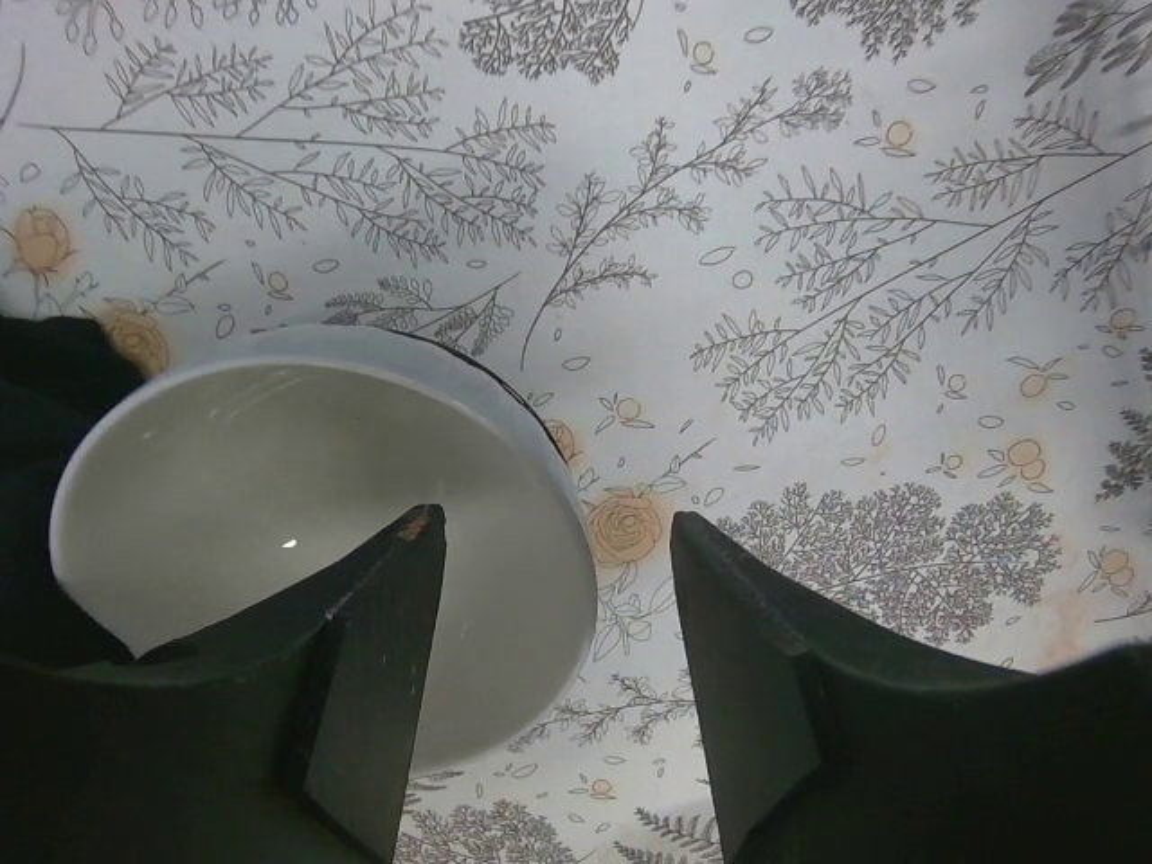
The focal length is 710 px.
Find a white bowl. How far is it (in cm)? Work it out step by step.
Location: (254, 463)
Opposite edges: (101, 421), (593, 631)
Size in pixels = √((593 − 101)² + (631 − 421)²) = 535 px
True size ≈ 10.8 cm
Distance = focal length × true size ÷ size in pixels = 710 × 10.8 ÷ 535 = 14.3 cm
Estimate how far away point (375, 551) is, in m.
0.114
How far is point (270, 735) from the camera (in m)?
0.064
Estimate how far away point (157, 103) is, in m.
0.207
